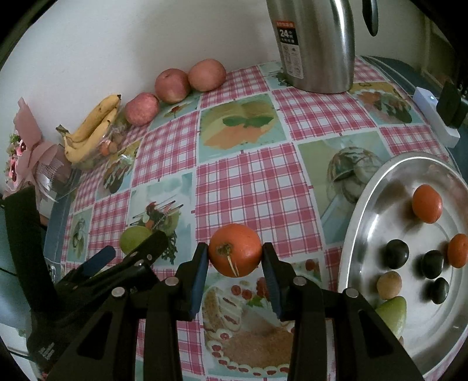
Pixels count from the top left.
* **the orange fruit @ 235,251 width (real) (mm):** 33
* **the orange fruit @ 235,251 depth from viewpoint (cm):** 10.2
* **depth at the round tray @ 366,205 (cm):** 11.1
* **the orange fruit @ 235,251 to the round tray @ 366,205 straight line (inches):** 4.1
